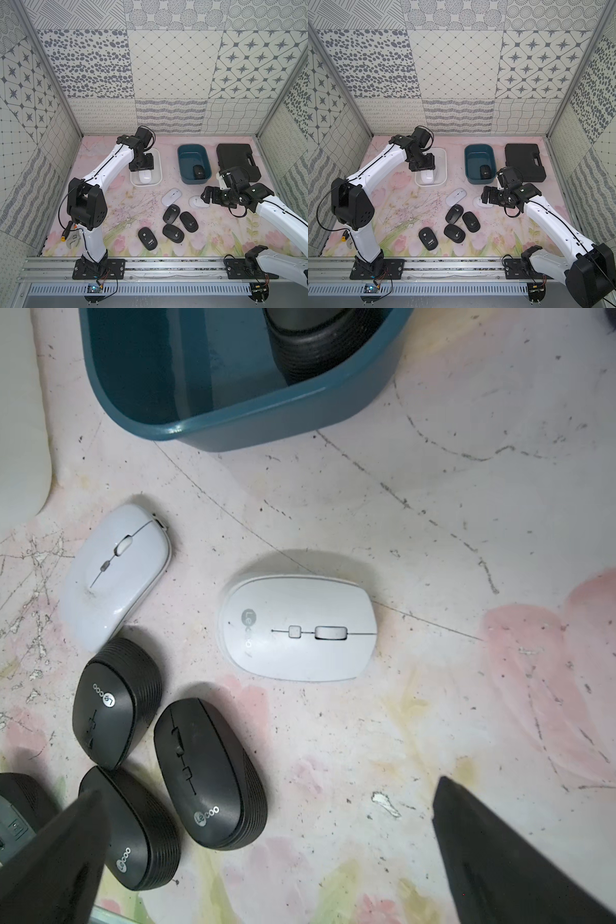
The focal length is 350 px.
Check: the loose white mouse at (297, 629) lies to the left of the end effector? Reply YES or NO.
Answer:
NO
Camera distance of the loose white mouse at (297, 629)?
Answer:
186 millimetres
